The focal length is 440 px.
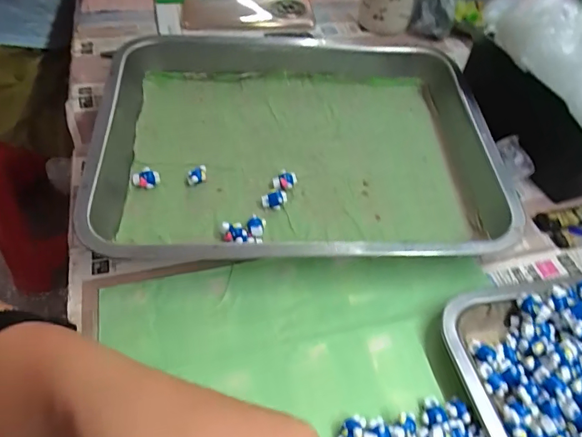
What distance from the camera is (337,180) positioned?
1.369 feet

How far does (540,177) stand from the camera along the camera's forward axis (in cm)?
42.5

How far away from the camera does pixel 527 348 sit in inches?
12.03

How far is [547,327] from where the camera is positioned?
1.030ft

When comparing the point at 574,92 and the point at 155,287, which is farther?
the point at 574,92

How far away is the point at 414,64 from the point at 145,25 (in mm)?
374

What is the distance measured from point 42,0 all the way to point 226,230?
86.9cm

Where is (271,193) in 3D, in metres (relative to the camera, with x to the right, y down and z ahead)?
(-0.018, -0.023, 0.396)

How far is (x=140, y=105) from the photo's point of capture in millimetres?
495

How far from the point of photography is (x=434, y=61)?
46.6 centimetres

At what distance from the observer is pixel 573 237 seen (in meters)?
0.384

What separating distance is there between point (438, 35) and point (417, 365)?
41.0 cm

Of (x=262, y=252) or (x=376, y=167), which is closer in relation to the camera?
(x=262, y=252)

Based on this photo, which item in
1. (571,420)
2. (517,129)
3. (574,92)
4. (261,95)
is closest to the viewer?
(571,420)

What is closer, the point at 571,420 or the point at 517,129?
the point at 571,420

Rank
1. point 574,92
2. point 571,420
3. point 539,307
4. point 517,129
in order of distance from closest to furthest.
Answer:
1. point 571,420
2. point 539,307
3. point 574,92
4. point 517,129

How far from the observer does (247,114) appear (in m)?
0.478

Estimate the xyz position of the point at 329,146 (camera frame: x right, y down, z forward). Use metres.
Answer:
(0.038, -0.071, 0.438)

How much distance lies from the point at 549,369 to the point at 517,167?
0.201 m

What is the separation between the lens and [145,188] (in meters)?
0.404

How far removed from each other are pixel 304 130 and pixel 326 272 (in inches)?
6.16

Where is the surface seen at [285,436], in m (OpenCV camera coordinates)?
(-0.002, 0.074, 0.151)

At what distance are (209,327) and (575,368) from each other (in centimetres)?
25.1
